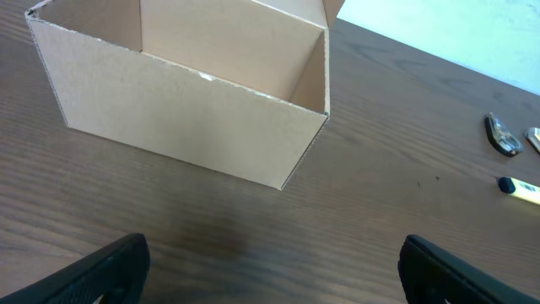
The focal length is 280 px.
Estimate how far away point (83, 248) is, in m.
0.182
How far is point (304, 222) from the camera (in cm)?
24.5
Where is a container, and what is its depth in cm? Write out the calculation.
Location: (186, 110)
Endpoints: (55, 95), (329, 95)
Size in pixels = 329 - 55 = 274 px
Real size ≈ 20.2 cm
Distance = focal length · real size / size in pixels = 280 · 20.2 / 274 = 20.6 cm
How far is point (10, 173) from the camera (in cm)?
19.6
